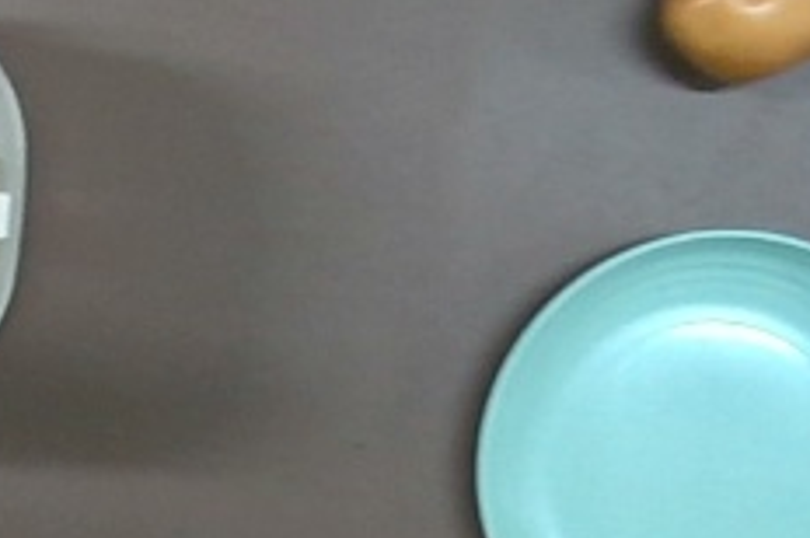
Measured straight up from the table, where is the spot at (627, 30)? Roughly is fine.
0 mm.
